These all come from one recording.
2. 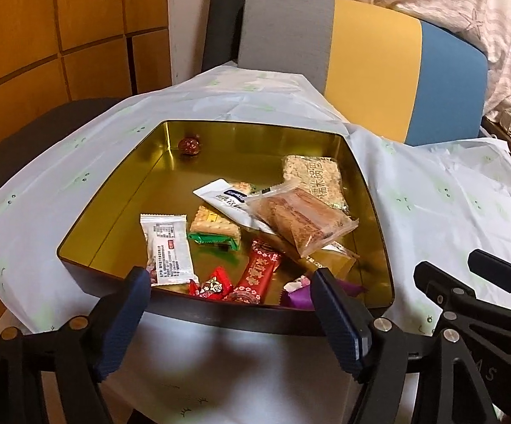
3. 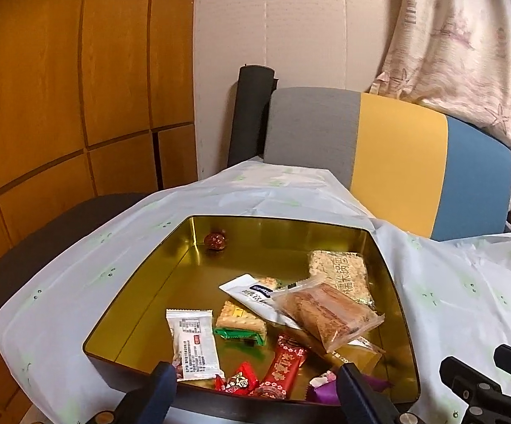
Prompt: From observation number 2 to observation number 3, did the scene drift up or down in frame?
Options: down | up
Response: down

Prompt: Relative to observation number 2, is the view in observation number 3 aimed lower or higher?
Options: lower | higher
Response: higher

